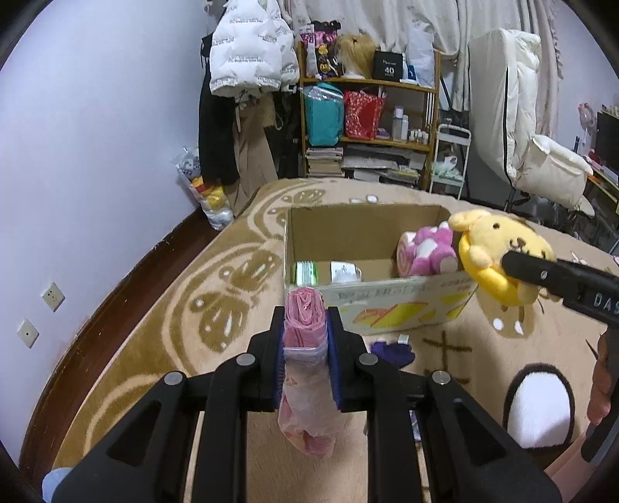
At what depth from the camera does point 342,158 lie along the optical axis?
1.236 metres

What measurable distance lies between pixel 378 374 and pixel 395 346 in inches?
7.48

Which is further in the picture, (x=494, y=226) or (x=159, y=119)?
(x=159, y=119)

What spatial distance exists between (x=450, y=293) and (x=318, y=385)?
225 mm

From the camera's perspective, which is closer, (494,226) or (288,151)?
(494,226)

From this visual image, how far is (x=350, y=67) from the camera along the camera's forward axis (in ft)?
3.060

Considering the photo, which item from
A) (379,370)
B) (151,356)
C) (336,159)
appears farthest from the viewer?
(336,159)

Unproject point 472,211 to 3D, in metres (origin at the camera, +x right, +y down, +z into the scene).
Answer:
(0.141, -0.035, 0.165)

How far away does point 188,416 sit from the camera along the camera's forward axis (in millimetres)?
55

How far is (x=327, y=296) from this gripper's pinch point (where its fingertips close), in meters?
0.101

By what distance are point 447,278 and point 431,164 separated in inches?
43.49

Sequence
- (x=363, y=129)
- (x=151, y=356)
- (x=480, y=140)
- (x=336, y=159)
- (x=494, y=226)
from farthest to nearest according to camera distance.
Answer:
(x=336, y=159) → (x=363, y=129) → (x=480, y=140) → (x=151, y=356) → (x=494, y=226)

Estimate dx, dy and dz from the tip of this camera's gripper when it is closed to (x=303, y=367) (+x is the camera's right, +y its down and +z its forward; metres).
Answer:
(-0.001, 0.014, -0.038)

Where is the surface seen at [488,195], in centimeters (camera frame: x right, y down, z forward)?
(127.2, -39.6, 127.7)

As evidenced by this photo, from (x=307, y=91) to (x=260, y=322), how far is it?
1.090m

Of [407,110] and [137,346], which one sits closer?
[137,346]

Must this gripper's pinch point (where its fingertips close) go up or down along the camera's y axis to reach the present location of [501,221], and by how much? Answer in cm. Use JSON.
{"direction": "up", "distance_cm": 5.9}

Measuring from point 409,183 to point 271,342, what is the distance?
1.352m

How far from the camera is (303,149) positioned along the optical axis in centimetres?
119.1

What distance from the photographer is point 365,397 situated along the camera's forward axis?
62 mm

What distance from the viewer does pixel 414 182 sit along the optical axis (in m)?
1.209

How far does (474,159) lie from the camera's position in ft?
3.773

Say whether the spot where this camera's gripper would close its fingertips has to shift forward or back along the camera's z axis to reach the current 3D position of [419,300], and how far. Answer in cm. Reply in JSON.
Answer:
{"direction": "forward", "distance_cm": 11.4}

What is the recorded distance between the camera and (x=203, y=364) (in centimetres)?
27.2

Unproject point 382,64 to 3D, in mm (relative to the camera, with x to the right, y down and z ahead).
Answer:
(368, -911, 848)

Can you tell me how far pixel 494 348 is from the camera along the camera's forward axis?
24.9 cm

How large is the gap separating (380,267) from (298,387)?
0.318 metres
